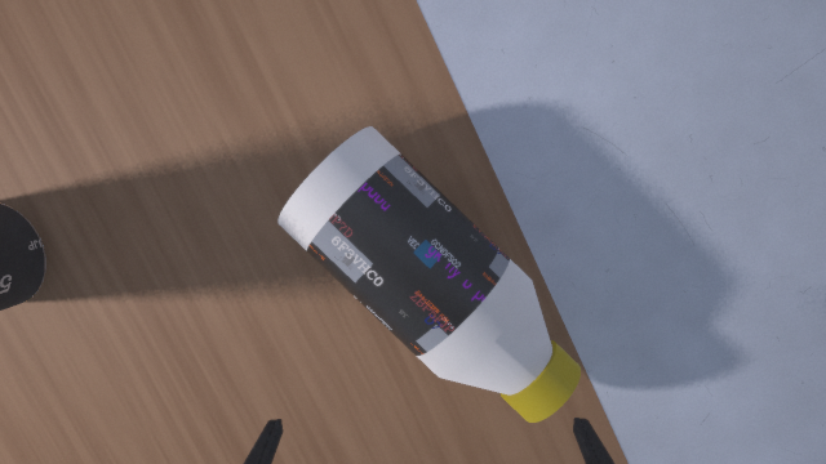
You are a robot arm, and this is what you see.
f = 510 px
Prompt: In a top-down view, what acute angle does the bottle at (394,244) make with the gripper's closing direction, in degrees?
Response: 44

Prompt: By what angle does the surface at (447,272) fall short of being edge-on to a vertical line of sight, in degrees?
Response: 64

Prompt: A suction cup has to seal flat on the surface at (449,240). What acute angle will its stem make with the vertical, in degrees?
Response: 47

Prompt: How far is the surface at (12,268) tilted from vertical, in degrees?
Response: 0

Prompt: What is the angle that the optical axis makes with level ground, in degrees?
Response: 76

